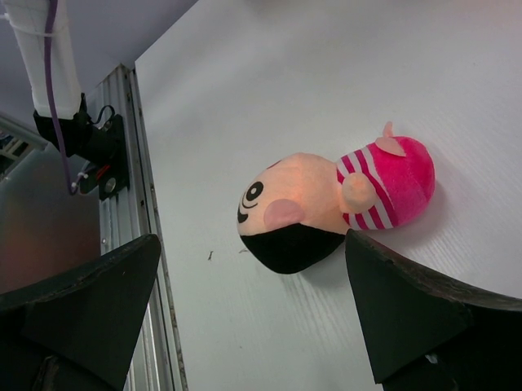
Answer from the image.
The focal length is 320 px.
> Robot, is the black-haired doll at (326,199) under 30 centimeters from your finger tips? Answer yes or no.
Yes.
